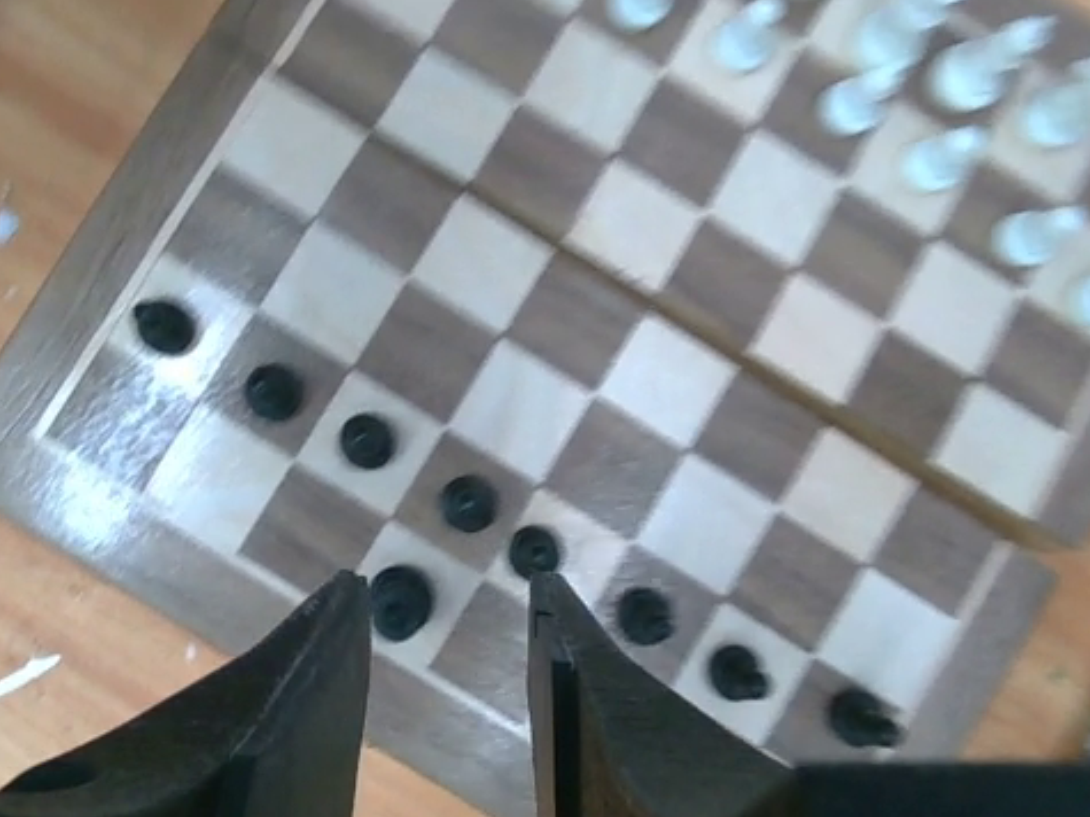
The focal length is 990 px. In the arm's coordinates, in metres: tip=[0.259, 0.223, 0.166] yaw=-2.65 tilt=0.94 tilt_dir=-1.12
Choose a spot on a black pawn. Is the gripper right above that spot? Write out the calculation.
Black pawn: pixel (398, 593)
Spot straight below the gripper: (438, 571)
Error right in the image ≈ -0.011 m
Error up in the image ≈ -0.006 m
Image right, in the arm's axes = (cos(yaw), sin(yaw)) = (cos(-2.65), sin(-2.65)) = (-0.882, -0.472)
Image up, in the arm's axes = (-sin(yaw), cos(yaw)) = (0.472, -0.882)
Move = error right × image right + error up × image up = -0.011 × (-0.882, -0.472) + (-0.006) × (0.472, -0.882) = (0.007, 0.010) m
New position = tip + move = (0.259, 0.223) + (0.007, 0.010) = (0.266, 0.233) m
Length of the move = √(0.007² + 0.010²) = 0.012 m
Lined up (within 0.02 m)? 0.012 < 0.02, so yes
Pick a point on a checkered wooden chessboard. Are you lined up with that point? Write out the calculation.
Checkered wooden chessboard: pixel (655, 157)
Spot straight below the gripper: (438, 571)
Error right in the image ≈ 0.060 m
Error up in the image ≈ 0.118 m
Image right, in the arm's axes = (cos(yaw), sin(yaw)) = (cos(-2.65), sin(-2.65)) = (-0.882, -0.472)
Image up, in the arm's axes = (-sin(yaw), cos(yaw)) = (0.472, -0.882)
Move = error right × image right + error up × image up = 0.060 × (-0.882, -0.472) + 0.118 × (0.472, -0.882) = (0.003, -0.132) m
New position = tip + move = (0.259, 0.223) + (0.003, -0.132) = (0.262, 0.091) m
Length of the move = √(0.003² + (-0.132)²) = 0.132 m
Lined up (within 0.02 m)? 0.132 ≥ 0.02, so no
